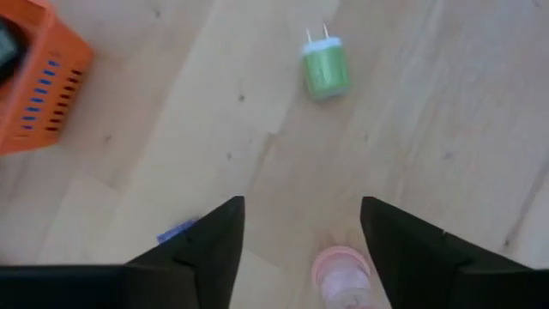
1. how far forward must the claw go to be level with the orange tray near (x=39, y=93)
9.8 centimeters.
2. I need to point straight at the orange tray. How much left/right, how much up/down?
17.6 centimeters left, then 3.2 centimeters up.
